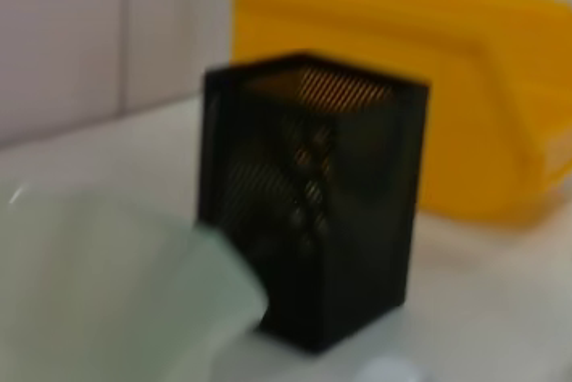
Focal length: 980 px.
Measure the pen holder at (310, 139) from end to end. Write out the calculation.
Real size ≈ 13.2 cm
Edges: (290, 343), (319, 59)
Size in the image = sqrt((319 - 290)^2 + (343 - 59)^2) = 285 px
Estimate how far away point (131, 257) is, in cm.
40.1
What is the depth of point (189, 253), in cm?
39.1
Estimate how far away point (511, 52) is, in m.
0.66
